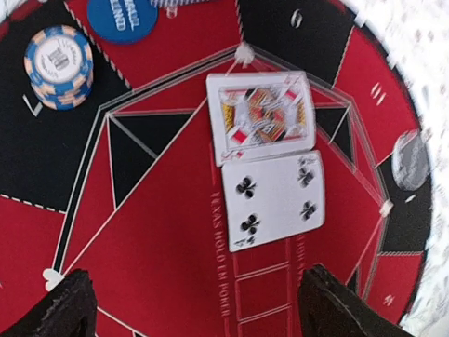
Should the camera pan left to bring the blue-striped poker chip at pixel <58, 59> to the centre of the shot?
yes
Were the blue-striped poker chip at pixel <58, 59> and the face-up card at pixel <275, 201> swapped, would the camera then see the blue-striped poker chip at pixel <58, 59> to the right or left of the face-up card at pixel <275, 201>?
right
